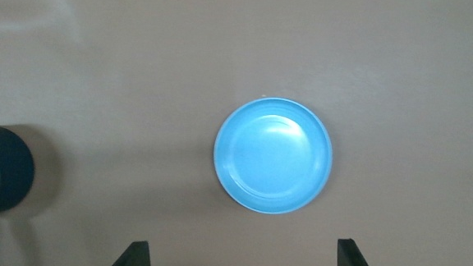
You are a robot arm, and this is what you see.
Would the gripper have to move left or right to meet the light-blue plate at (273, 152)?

right

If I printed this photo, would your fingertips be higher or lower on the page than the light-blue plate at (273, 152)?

lower

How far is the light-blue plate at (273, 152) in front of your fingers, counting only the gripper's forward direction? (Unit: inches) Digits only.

15.4

